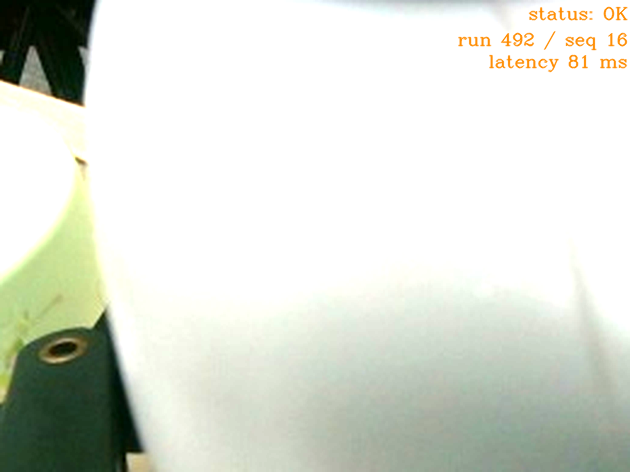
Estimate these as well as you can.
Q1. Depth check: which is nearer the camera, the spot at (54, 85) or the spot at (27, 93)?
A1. the spot at (27, 93)

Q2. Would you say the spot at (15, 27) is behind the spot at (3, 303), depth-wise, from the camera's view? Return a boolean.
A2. true

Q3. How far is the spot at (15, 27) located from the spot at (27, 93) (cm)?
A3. 102.8 cm

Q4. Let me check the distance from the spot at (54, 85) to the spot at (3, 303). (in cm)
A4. 146.6 cm

